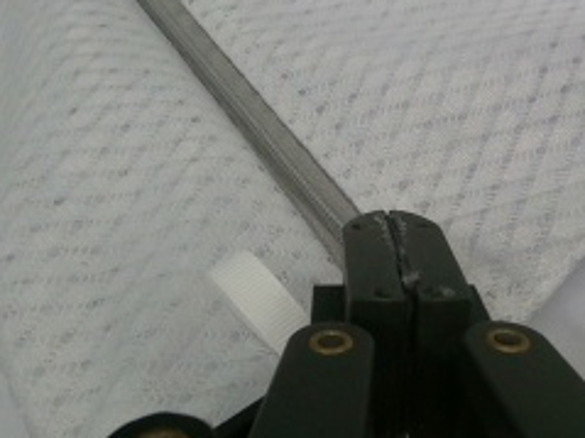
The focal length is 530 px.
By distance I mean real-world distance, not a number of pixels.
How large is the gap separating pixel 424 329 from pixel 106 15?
13.9cm

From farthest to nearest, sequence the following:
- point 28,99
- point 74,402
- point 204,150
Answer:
1. point 28,99
2. point 204,150
3. point 74,402

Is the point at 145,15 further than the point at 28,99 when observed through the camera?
Yes

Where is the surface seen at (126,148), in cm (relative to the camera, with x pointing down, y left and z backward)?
(-1.5, 3.6, -12.3)

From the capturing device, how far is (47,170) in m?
0.124

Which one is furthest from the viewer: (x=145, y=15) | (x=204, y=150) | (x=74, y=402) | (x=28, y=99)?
(x=145, y=15)

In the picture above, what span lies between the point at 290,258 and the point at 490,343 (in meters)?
0.045

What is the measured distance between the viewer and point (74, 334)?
100 millimetres

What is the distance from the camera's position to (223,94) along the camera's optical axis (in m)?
0.134

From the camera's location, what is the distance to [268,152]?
0.384 ft

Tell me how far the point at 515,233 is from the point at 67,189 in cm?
9.1

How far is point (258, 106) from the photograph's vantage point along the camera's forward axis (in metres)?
0.127

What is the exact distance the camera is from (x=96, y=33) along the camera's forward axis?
0.156m

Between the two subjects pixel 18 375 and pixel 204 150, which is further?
pixel 204 150

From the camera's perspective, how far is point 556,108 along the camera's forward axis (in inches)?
4.49

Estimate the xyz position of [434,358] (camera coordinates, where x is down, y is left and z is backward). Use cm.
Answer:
(2.0, -2.0, -7.2)

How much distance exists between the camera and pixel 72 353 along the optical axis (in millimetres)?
98

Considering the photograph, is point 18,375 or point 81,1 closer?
point 18,375

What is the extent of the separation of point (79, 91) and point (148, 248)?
0.055 m

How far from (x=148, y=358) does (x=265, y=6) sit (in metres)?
0.104

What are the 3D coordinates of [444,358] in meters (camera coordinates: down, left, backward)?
(0.020, -0.021, -0.072)

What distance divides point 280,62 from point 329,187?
45mm

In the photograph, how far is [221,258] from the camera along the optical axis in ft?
0.334
